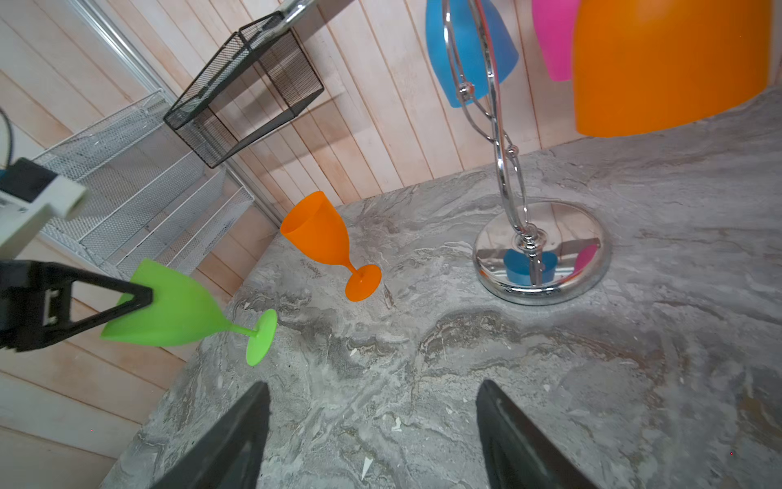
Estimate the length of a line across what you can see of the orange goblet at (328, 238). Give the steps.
Physical size ≈ 18.5 cm
Opposite edges: (295, 206), (377, 287)
Apparent size = √((377 − 295)² + (287 − 206)²) = 115 px
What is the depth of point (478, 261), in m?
0.363
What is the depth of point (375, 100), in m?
0.557
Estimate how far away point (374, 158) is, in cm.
65.1
